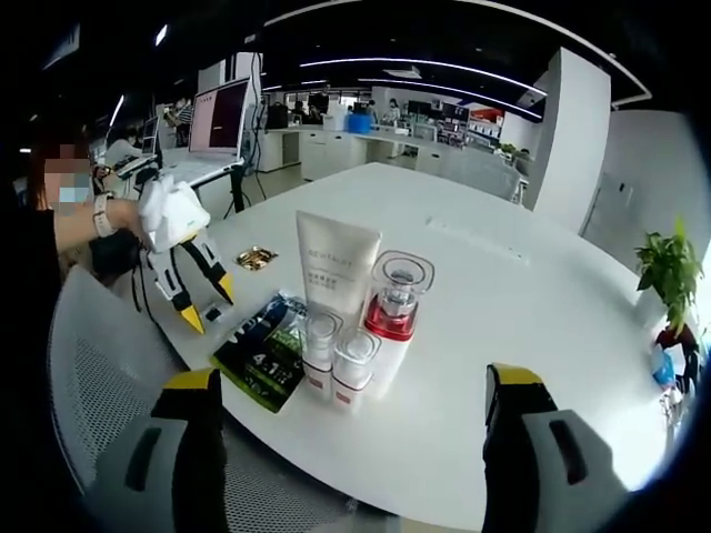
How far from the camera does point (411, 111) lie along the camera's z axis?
170.74 inches

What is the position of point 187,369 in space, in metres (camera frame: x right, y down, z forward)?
(-0.213, 0.132, 0.222)

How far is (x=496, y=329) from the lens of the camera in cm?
30.8

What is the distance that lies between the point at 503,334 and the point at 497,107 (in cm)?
579.9

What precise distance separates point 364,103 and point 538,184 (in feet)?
14.288

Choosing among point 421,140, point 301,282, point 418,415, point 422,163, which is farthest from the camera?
point 421,140

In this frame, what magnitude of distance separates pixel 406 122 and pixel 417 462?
17.723ft

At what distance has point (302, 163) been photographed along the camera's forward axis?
297.9 cm

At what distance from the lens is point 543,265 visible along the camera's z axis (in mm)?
471

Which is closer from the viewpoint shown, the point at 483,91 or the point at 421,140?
the point at 421,140

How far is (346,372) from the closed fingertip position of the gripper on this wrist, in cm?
3.7

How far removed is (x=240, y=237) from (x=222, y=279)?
20.5cm

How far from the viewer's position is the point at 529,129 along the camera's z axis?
11.478 feet

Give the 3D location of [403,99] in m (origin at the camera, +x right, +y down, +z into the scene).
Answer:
(1.167, -3.910, 4.419)

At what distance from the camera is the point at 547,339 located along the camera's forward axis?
28.5 centimetres

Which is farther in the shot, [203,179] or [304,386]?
[203,179]

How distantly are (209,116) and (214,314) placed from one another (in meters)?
0.625

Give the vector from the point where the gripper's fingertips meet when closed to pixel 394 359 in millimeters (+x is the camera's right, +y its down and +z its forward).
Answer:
(21, 18, 44)

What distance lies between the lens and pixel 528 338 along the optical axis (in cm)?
29.0

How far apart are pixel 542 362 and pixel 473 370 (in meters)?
0.135

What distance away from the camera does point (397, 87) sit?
171.50 inches

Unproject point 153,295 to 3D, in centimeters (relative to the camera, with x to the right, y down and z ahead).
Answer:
(-35.8, 5.4, 30.4)

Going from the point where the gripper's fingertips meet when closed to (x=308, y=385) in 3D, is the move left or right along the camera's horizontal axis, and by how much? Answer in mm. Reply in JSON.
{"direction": "left", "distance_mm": 62}

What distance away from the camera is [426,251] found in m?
0.471

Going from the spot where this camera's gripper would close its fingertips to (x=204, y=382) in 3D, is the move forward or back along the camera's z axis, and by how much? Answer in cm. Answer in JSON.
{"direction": "back", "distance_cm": 5.2}

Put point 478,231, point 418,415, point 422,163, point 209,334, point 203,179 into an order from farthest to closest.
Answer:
point 422,163, point 478,231, point 203,179, point 209,334, point 418,415

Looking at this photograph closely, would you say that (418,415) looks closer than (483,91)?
Yes
